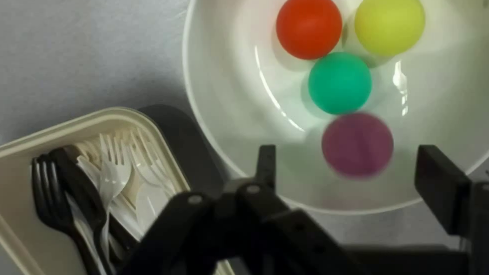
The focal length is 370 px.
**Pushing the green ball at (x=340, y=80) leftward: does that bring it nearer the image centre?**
yes

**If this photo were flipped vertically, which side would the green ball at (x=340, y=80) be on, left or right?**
right

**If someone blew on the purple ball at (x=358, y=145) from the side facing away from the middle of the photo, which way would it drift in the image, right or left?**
left

